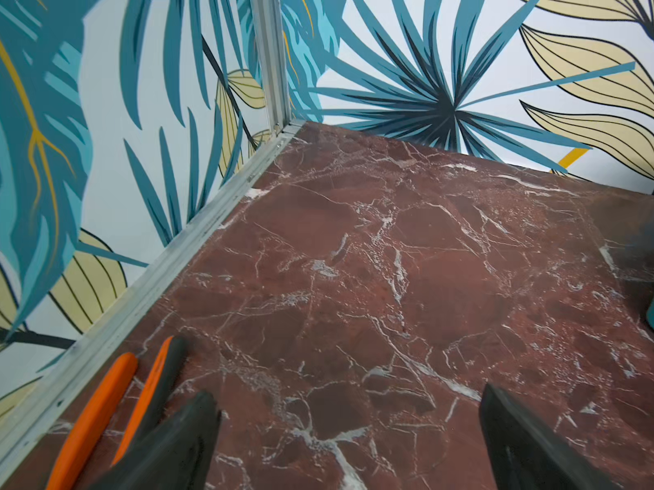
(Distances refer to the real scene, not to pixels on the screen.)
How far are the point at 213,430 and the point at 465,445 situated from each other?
196 millimetres

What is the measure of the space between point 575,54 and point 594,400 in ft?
1.324

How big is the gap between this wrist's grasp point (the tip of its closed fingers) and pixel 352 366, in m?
0.153

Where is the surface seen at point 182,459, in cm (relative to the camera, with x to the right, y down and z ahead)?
(-4.0, 5.7, 8.1)

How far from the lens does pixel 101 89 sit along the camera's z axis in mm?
271

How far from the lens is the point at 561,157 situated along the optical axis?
0.426 metres

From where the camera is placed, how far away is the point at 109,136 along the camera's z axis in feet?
0.942

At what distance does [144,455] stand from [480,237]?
0.359 meters

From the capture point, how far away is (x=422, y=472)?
0.193m

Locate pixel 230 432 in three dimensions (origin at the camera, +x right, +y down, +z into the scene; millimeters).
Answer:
(-71, 131, 212)

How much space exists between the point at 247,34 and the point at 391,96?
0.802ft

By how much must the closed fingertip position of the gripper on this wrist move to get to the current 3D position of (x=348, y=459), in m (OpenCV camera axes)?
(0.008, 0.096, 0.104)

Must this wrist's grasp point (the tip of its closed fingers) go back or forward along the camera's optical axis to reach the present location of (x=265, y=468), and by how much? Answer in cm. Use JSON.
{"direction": "forward", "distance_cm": 10.3}

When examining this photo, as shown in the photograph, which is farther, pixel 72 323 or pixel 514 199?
pixel 514 199

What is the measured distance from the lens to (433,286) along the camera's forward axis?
28.9 cm

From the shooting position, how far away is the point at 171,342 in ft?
0.763

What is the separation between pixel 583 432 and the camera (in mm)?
202

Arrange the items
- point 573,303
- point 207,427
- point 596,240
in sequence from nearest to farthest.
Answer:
1. point 207,427
2. point 573,303
3. point 596,240

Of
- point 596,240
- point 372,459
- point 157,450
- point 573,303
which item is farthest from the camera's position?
point 596,240

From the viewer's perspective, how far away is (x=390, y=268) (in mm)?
304

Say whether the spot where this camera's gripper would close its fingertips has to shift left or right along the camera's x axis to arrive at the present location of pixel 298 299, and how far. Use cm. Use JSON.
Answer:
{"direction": "left", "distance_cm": 3.6}

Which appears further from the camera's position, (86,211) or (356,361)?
(86,211)

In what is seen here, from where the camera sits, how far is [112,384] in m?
0.217

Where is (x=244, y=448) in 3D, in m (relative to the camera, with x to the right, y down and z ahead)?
(-0.059, 0.138, 0.206)

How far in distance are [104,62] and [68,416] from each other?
28.0 cm

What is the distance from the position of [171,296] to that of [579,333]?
1.334 ft

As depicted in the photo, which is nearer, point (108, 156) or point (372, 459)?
point (372, 459)
